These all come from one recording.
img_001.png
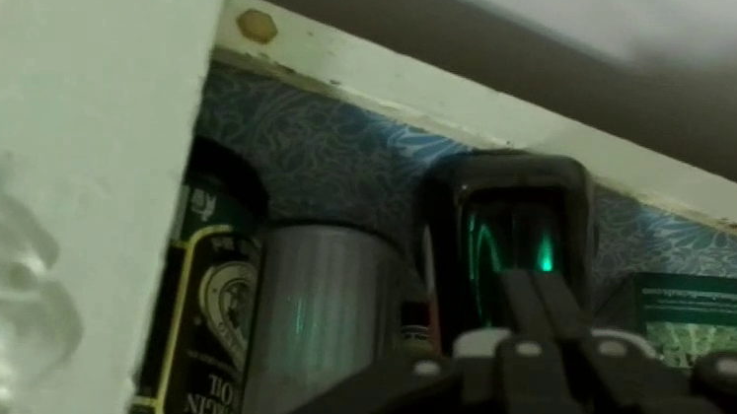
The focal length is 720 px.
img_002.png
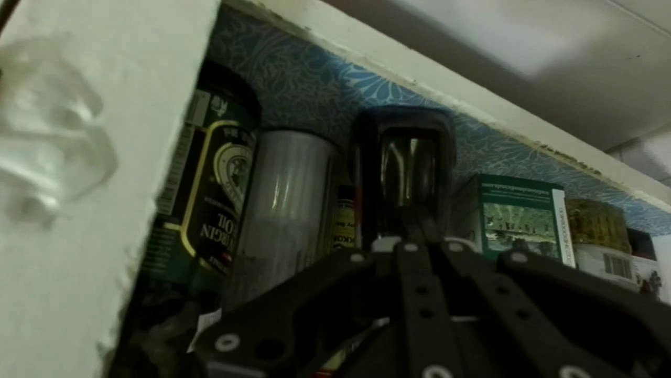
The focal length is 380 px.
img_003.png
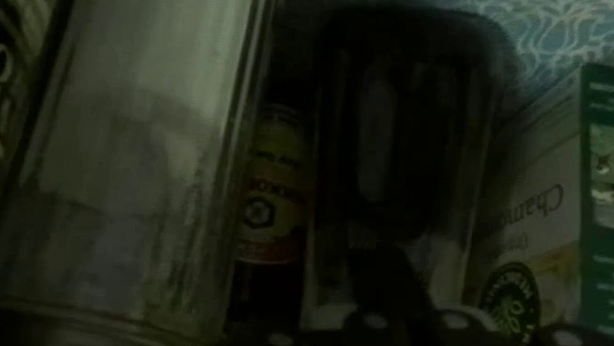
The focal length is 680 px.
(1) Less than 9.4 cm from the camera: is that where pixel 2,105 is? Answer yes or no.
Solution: No.
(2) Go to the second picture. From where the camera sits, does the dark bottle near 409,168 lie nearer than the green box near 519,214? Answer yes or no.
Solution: Yes.
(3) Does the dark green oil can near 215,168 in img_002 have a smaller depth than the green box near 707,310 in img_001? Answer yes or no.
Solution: Yes.
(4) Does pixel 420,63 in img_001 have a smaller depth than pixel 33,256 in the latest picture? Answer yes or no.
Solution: No.
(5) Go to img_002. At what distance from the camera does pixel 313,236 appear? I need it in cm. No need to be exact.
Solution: About 24 cm.
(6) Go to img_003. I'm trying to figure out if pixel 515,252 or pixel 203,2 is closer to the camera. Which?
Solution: Pixel 203,2.
